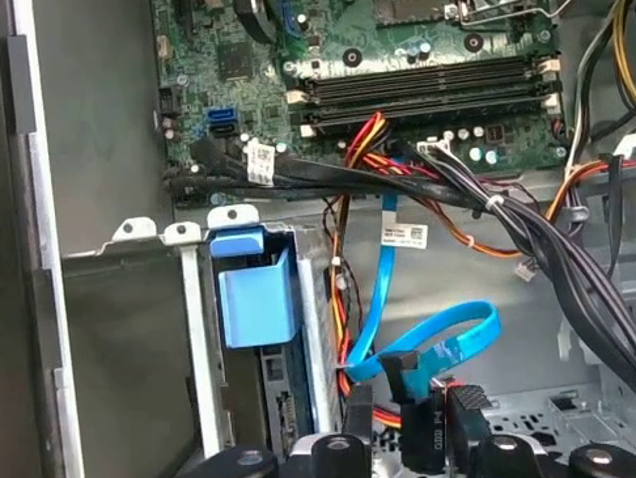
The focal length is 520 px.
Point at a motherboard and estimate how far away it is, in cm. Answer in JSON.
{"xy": [313, 11], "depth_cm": 31.9}
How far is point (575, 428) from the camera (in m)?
0.288
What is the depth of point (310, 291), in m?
0.186
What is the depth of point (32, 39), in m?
0.168
